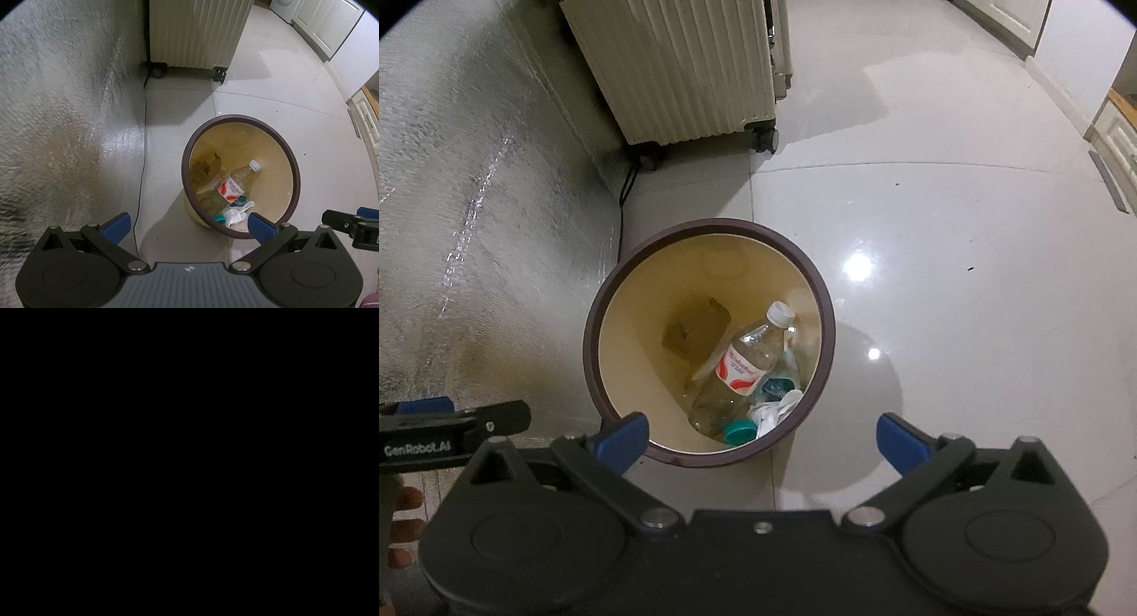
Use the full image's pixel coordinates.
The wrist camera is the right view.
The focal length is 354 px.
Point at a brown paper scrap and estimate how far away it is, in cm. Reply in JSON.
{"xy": [694, 329], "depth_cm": 46.9}
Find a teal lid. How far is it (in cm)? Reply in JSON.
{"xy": [740, 433], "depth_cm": 49.8}
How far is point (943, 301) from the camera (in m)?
0.570
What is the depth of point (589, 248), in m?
0.538
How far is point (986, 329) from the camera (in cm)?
54.2
